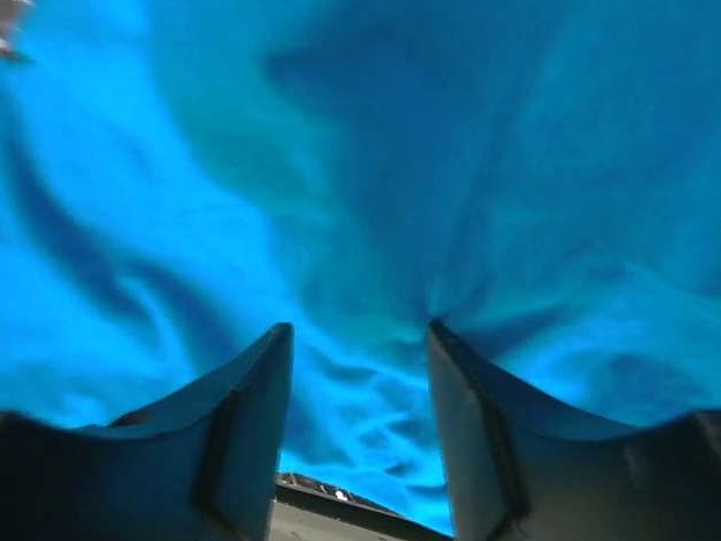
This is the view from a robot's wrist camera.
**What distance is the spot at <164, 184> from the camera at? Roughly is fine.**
Approximately 14 centimetres.

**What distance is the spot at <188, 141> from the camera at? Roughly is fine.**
Approximately 13 centimetres.

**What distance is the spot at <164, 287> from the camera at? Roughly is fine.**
Approximately 17 centimetres.

